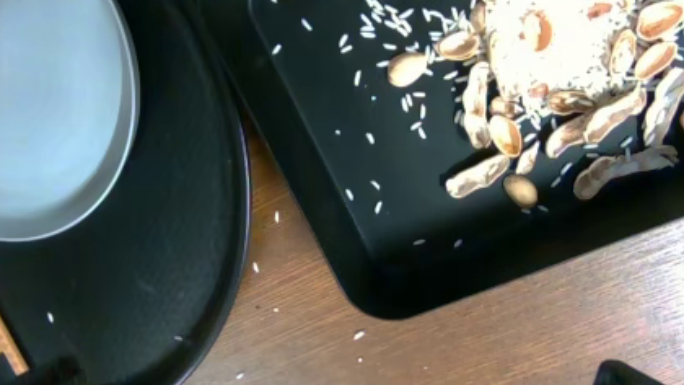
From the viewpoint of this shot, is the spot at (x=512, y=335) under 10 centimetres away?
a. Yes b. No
b
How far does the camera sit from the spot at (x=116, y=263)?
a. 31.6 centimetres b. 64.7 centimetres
a
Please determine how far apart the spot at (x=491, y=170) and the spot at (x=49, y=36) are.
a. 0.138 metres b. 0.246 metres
b
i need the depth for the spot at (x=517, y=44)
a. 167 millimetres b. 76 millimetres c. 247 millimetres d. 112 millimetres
c
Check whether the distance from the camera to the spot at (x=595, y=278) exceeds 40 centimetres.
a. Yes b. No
b
